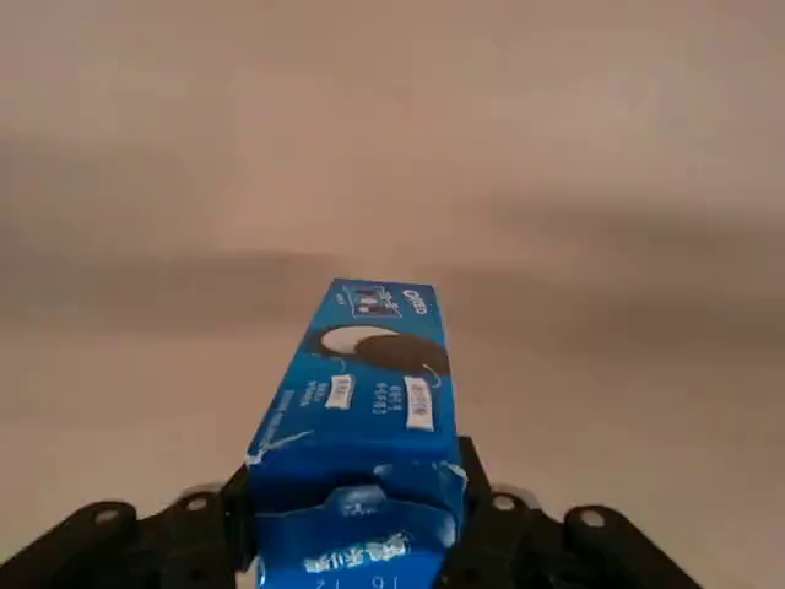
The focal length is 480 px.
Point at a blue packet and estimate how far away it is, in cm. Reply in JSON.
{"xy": [358, 477], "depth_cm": 11.0}
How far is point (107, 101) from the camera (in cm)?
35.2
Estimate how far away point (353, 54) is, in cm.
35.4
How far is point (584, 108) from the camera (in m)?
0.379
